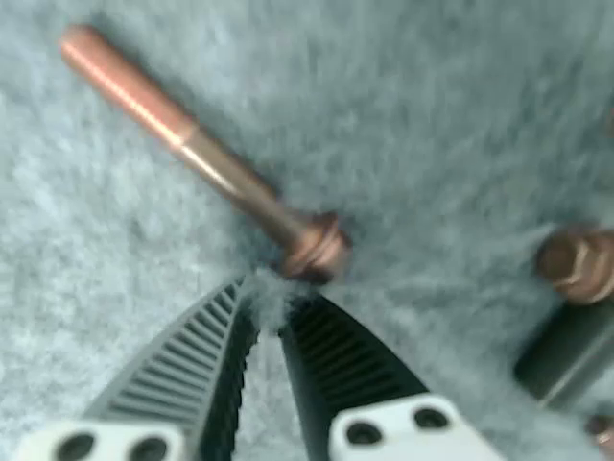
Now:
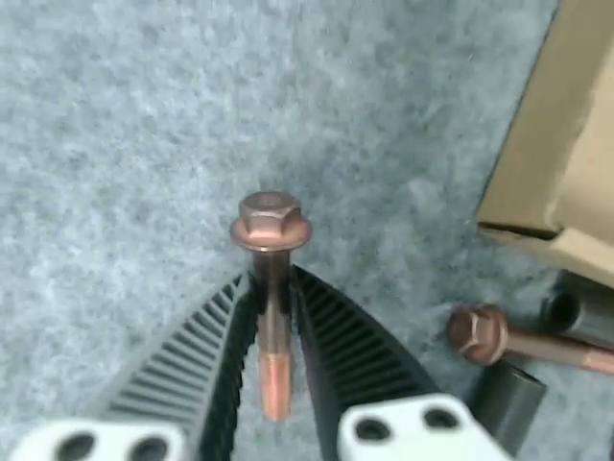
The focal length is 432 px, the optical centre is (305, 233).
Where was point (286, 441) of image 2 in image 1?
hidden
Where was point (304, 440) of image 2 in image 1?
hidden
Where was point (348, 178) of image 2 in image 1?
[433, 44]
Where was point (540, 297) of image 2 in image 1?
out of view
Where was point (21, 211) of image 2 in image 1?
out of view
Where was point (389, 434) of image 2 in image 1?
on the gripper
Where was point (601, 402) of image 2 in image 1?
out of view
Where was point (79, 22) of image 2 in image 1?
out of view
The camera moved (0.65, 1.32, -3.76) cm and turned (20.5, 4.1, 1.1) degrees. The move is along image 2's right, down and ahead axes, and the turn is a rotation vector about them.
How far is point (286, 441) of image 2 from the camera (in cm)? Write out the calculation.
In image 1: hidden, so can't triangulate
Estimated depth ≈ 14.8 cm
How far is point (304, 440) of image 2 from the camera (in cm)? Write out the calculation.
In image 1: hidden, so can't triangulate
Estimated depth ≈ 14.9 cm
